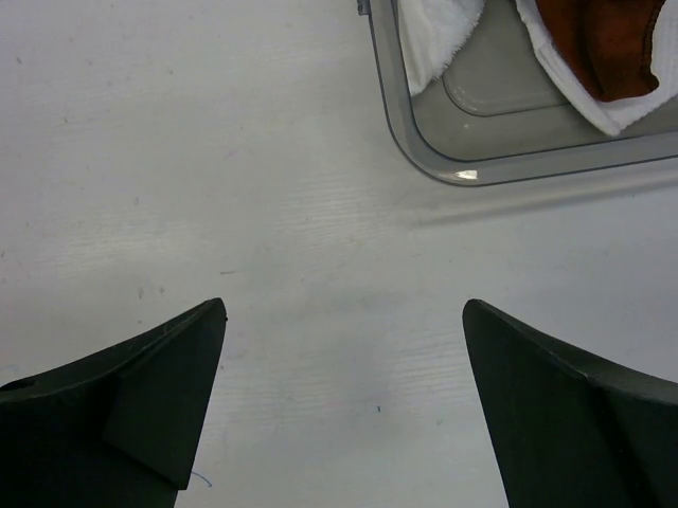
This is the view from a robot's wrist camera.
Measuring x from the photo's centre, increasing to the right, is the white towel located at (616,115)'s horizontal error positive or negative?
positive
Is a rightward sweep from the image centre the one that risks meeting the white towel located at (616,115)?
yes
